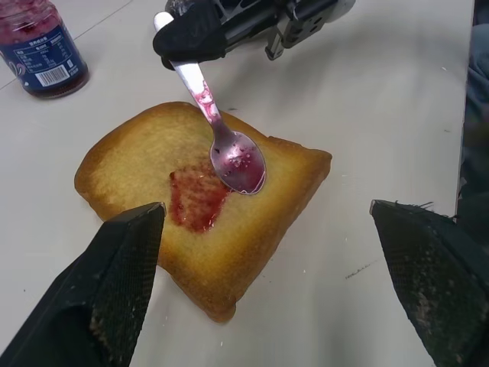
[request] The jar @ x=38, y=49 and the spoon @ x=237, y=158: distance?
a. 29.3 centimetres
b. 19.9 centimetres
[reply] b.
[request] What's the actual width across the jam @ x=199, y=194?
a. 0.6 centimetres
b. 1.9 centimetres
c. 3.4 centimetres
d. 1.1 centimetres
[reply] c.
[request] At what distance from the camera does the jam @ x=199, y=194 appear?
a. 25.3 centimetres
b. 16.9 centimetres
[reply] b.
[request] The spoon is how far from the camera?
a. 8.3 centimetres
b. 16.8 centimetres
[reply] b.
